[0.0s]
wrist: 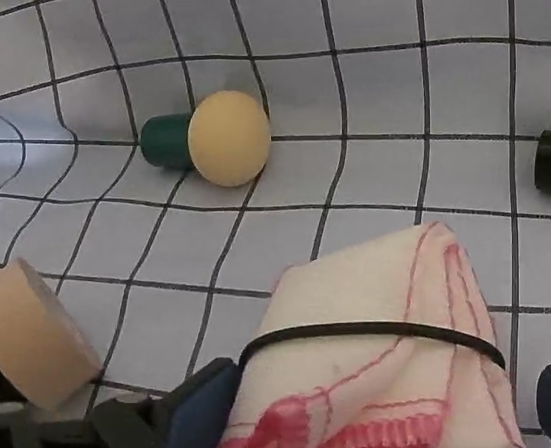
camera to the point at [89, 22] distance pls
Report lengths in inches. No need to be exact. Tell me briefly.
Roughly 7 in from the viewpoint.

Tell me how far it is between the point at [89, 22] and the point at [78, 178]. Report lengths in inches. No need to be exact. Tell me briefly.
Around 3 in.

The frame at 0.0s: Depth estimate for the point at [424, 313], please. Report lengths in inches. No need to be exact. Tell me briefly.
5 in.

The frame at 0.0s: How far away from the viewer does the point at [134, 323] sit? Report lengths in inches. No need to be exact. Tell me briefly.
Somewhere near 8 in.

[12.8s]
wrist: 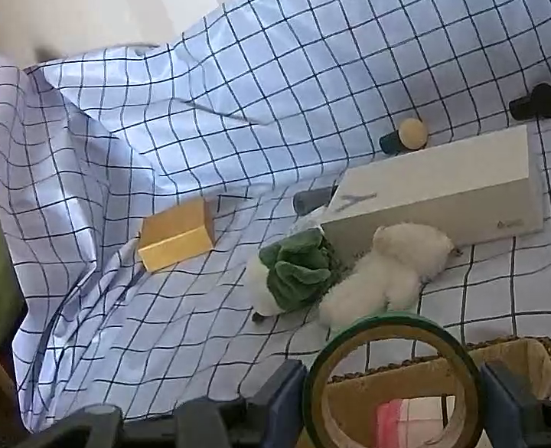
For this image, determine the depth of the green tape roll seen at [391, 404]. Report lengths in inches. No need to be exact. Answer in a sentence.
It's about 12 in away.

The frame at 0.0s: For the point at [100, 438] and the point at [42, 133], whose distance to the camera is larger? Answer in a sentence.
The more distant is the point at [42, 133].

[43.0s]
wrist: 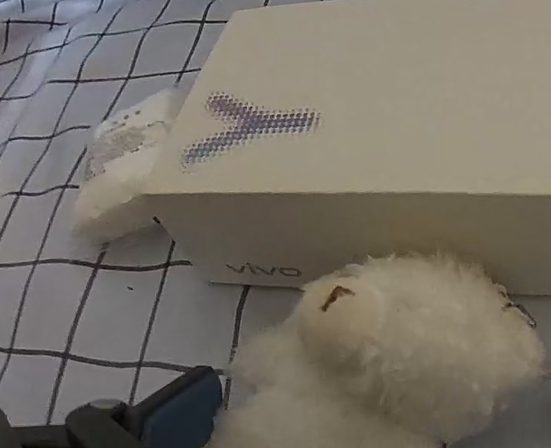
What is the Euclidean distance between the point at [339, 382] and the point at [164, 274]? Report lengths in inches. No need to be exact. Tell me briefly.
Just about 4 in.

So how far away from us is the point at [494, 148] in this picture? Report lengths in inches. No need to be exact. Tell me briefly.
5 in, roughly.

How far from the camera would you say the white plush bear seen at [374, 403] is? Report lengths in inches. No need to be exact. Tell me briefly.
Looks like 5 in.

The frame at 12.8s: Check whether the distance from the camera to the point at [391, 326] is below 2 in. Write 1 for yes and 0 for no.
0

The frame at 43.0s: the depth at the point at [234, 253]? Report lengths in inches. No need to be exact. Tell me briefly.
Around 7 in.

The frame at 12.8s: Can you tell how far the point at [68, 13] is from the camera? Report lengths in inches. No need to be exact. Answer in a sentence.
I'd estimate 30 in.

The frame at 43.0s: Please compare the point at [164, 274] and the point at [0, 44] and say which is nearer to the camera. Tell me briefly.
The point at [164, 274], by the look of it.

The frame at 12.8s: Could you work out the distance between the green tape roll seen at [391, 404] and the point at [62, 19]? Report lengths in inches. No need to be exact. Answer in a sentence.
It's about 28 in.

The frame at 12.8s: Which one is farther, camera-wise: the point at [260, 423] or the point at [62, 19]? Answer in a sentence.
My answer is the point at [62, 19].

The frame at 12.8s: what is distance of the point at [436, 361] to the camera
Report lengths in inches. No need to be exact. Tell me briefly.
Around 13 in.

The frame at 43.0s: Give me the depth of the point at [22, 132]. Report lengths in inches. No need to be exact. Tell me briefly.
About 11 in from the camera.

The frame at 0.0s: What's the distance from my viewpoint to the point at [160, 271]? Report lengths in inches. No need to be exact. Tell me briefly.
Roughly 9 in from the viewpoint.

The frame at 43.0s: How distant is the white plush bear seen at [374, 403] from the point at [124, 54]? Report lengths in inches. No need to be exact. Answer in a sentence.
They're about 10 in apart.

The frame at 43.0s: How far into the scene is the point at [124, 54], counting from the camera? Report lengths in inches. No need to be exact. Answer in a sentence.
Its depth is about 12 in.

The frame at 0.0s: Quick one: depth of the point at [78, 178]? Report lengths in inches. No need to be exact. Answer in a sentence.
That's 9 in.

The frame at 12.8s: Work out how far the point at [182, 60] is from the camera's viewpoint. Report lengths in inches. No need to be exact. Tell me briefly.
About 28 in.

